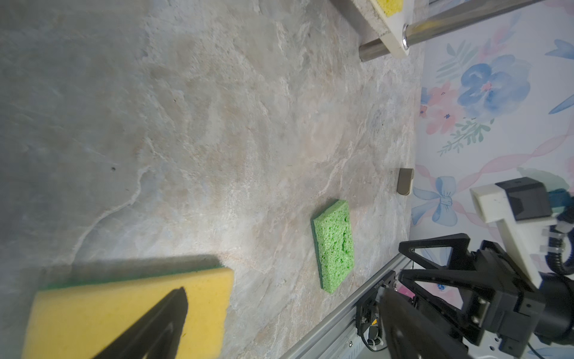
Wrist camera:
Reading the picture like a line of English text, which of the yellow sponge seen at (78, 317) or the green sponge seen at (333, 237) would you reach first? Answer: the yellow sponge
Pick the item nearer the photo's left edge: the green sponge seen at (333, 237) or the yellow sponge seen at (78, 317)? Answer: the yellow sponge
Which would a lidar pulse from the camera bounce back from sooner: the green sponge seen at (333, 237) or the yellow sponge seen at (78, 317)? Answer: the yellow sponge
